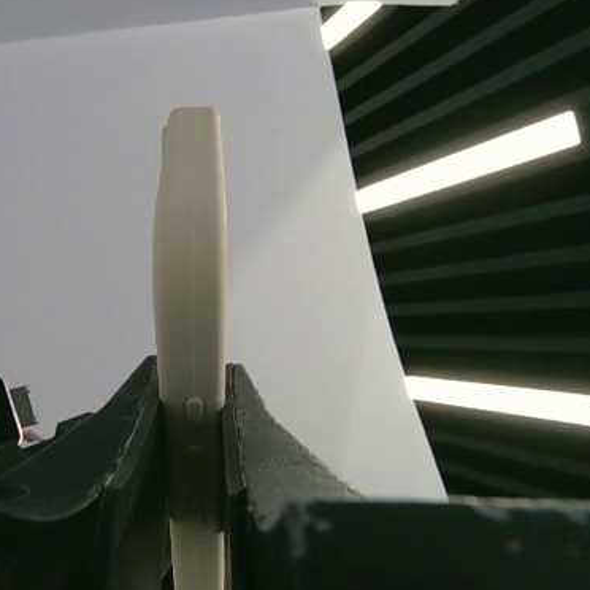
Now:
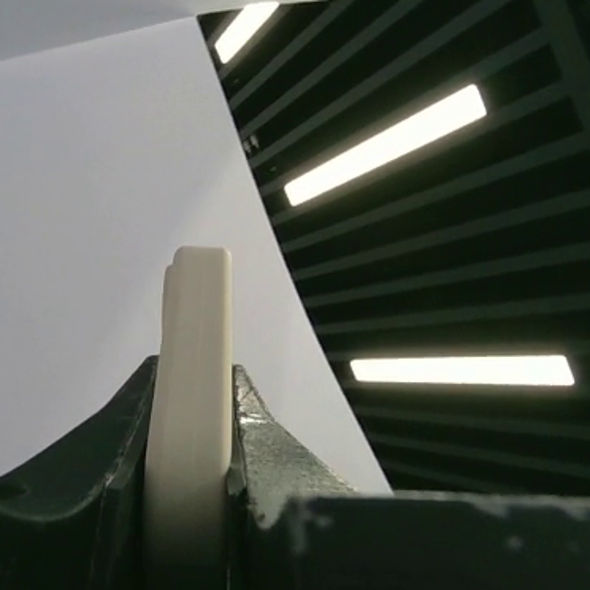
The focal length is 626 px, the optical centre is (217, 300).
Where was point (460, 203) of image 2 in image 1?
[540, 230]
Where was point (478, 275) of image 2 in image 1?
[548, 305]
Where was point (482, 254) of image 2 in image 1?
[556, 285]
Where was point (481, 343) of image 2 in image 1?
[540, 375]
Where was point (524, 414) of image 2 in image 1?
[575, 453]
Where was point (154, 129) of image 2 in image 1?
[265, 113]
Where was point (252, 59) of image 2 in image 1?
[348, 56]
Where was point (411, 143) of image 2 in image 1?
[497, 163]
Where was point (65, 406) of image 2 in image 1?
hidden
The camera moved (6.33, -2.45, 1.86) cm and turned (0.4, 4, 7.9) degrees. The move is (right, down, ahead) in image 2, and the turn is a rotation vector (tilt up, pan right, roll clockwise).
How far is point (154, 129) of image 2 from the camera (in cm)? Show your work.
In image 1: (265, 113)
Lens distortion: small
Corrected for the turn = (265, 113) rotated by (-0.4, -4, -7.9) degrees = (196, 116)
Shift in x = 196 - 154 = 42 px
Pixels from centre = 196 - 217 = -21 px
Depth = (focal length * move right - pixels from centre * move ahead) / shift = (626 * 6.33 - (-21) * 1.86) / 42 = (3962.58 - (-39.06)) / 42 = 4001.64 / 42 = 95.3 cm
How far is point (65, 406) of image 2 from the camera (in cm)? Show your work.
In image 1: hidden, so can't triangulate
Depth by eye ≈ 83.4 cm
